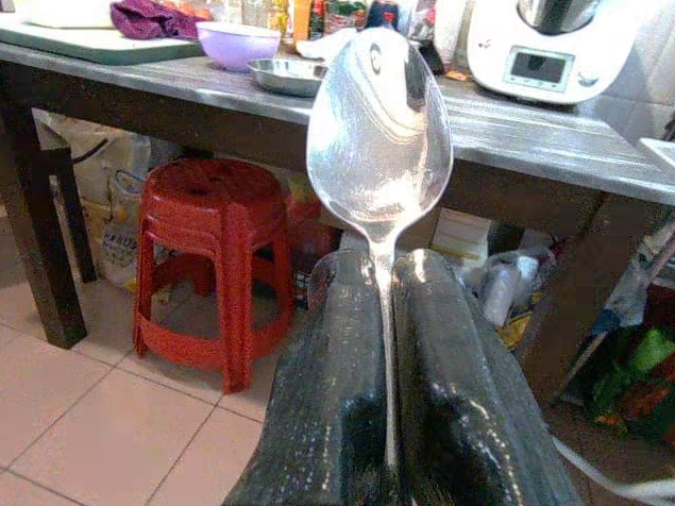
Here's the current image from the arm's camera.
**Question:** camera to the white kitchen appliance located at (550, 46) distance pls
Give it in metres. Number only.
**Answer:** 0.813

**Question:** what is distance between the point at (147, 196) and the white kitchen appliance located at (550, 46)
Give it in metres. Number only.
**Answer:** 0.846

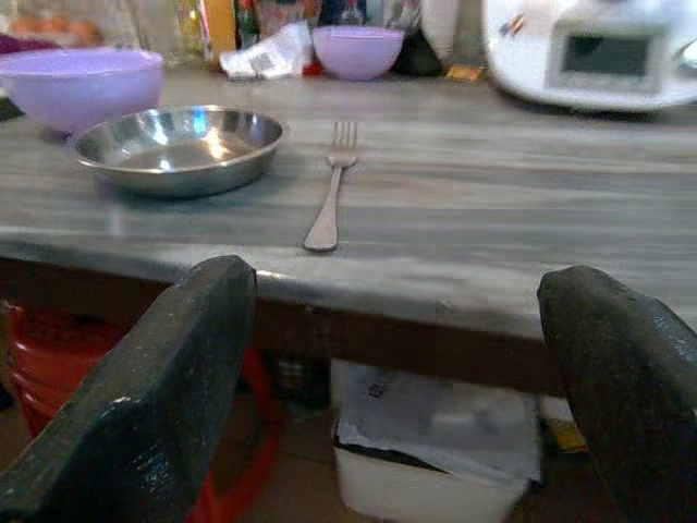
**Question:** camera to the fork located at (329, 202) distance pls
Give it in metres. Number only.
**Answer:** 0.307

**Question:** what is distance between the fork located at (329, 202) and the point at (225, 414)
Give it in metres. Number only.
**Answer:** 0.234

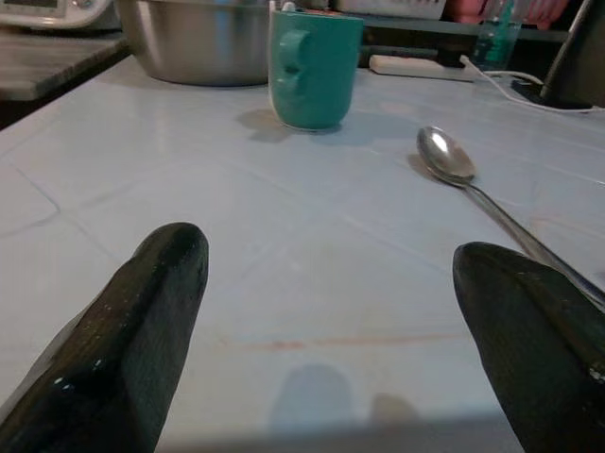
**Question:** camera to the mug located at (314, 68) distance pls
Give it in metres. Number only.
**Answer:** 0.307

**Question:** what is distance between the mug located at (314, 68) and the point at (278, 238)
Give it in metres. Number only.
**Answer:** 0.172

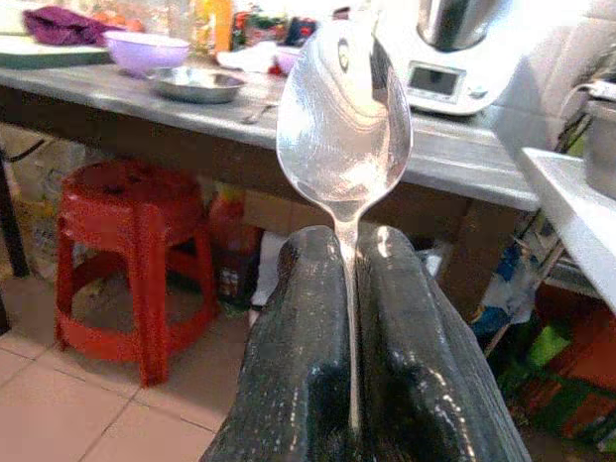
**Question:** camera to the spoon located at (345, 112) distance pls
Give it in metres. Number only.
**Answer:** 0.120

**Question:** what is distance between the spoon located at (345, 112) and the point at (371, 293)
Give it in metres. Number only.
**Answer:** 0.066

